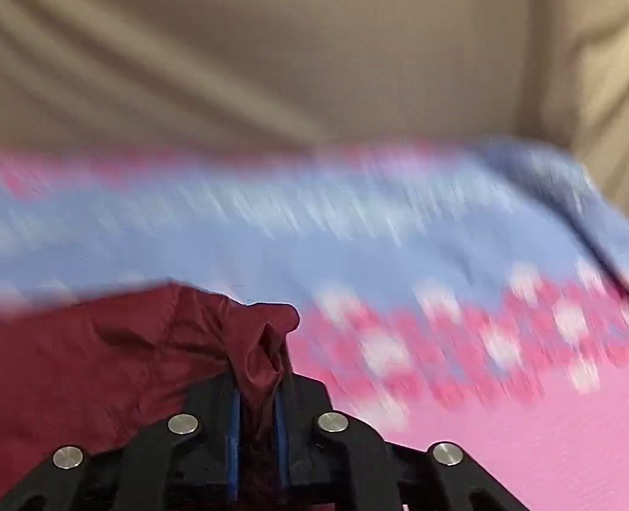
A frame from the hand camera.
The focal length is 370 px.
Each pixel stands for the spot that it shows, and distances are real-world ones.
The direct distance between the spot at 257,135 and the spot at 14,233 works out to 41.9 cm.
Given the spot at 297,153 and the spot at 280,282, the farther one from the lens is the spot at 297,153.
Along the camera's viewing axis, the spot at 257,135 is 50.3 cm out.
